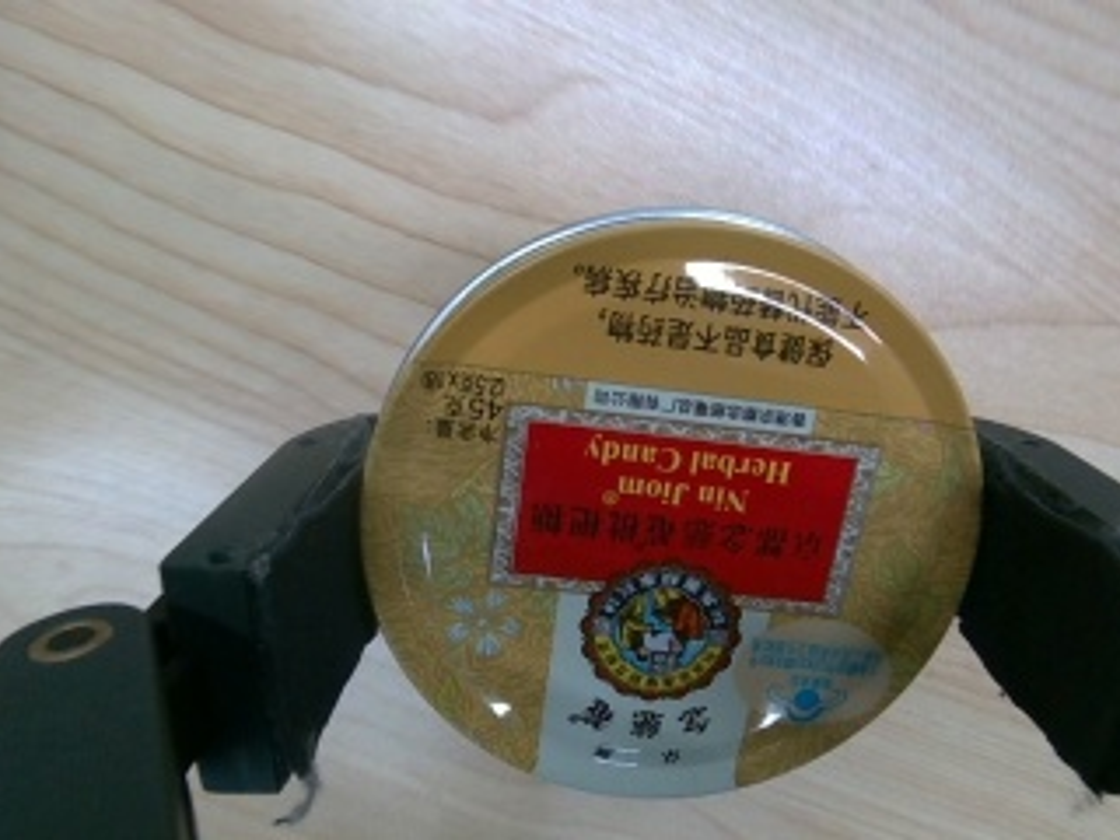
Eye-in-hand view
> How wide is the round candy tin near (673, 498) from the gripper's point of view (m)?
0.068 m
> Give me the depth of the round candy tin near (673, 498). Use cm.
8.2 cm
